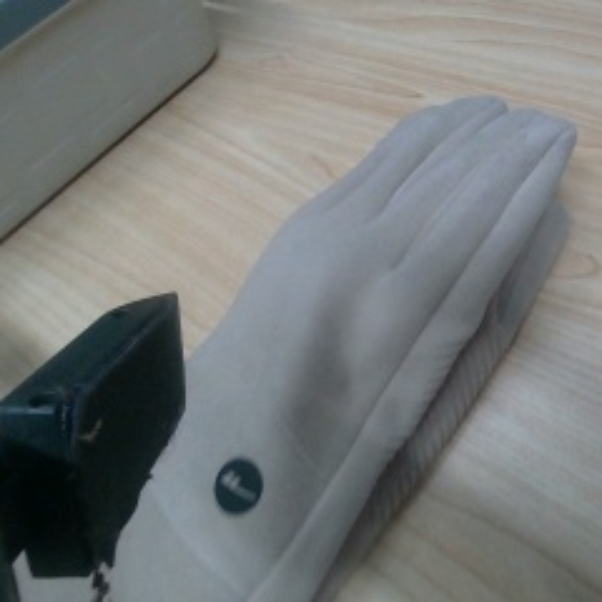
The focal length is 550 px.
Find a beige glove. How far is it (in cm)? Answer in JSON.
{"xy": [324, 359], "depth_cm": 16.7}
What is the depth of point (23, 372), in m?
0.230
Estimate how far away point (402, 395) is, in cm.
16.3
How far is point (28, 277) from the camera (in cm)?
26.4
